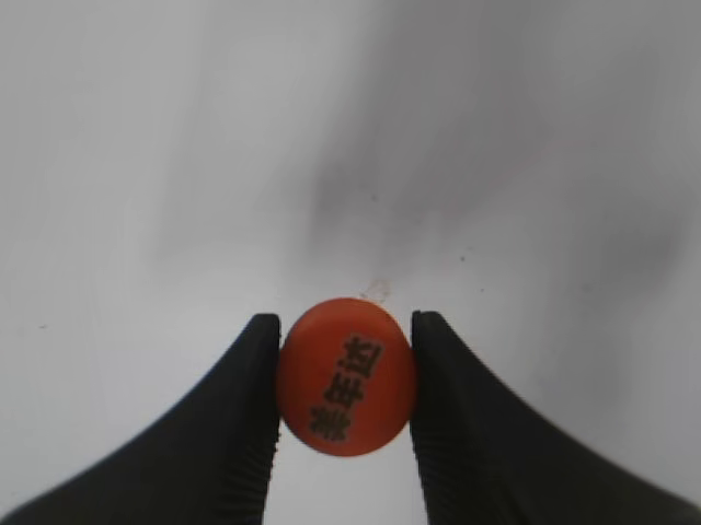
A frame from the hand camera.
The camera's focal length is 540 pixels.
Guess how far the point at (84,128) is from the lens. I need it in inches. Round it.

6 inches

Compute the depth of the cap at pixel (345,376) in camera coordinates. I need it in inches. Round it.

4 inches

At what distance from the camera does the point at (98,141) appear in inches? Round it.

6 inches

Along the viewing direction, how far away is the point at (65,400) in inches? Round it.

7 inches

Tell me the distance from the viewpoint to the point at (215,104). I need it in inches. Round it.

6 inches

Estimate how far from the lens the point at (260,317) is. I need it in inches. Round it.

5 inches

